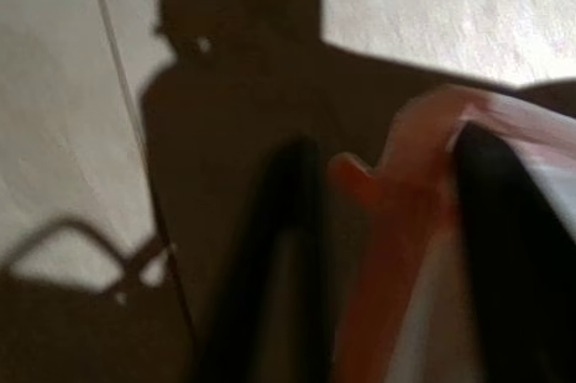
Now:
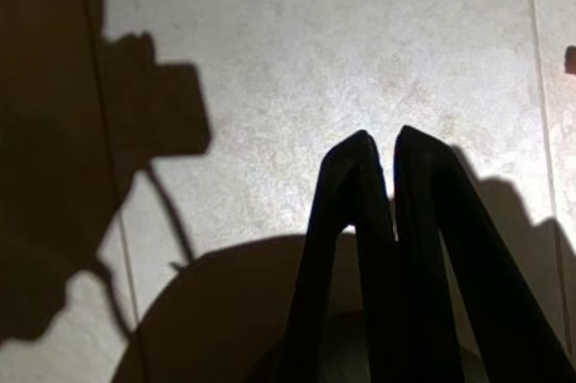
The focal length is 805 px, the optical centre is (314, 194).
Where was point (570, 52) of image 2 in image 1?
out of view
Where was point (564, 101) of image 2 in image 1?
out of view
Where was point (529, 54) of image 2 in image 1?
out of view
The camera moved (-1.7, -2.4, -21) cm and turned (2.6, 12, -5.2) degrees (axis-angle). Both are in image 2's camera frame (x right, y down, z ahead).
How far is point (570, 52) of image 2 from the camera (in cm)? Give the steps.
In image 1: out of view, so can't triangulate
Depth by eye ≈ 57.7 cm
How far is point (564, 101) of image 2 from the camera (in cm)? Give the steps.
In image 1: out of view, so can't triangulate
Depth by eye ≈ 57.9 cm
